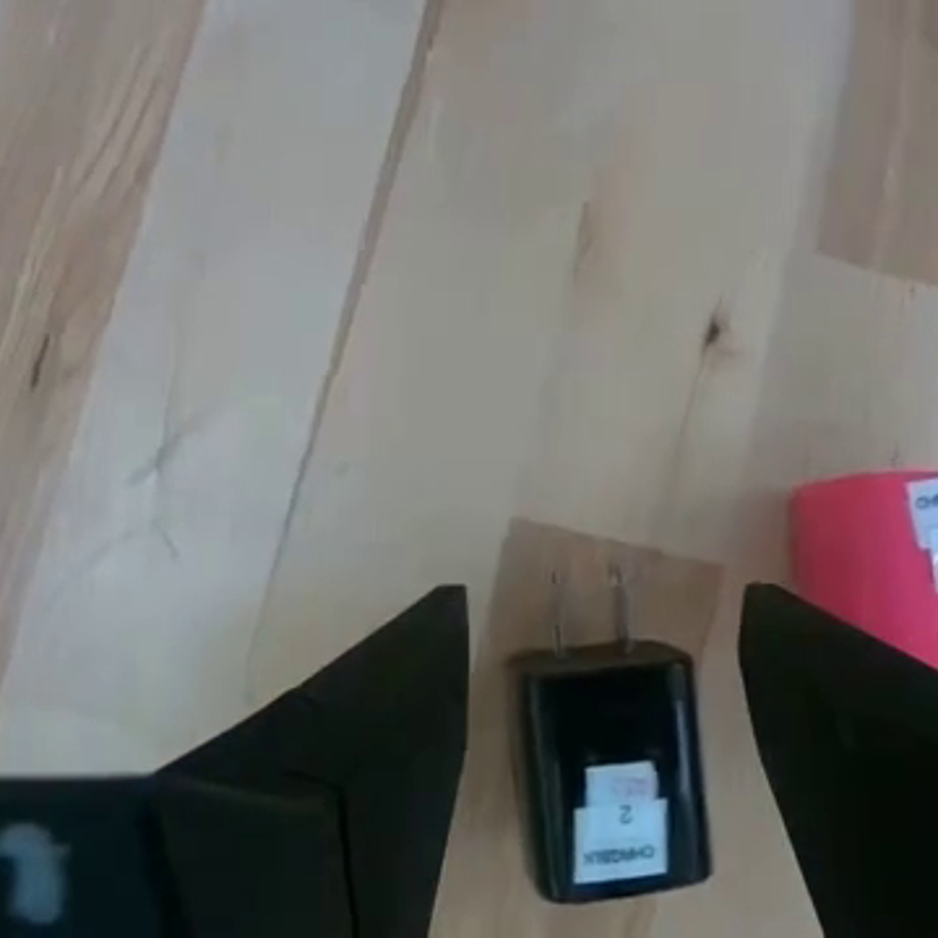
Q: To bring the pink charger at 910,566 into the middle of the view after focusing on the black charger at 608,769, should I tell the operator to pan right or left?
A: Right
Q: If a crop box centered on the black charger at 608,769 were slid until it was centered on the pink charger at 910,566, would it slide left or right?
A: Right
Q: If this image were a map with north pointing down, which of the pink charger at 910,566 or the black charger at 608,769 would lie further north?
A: The black charger
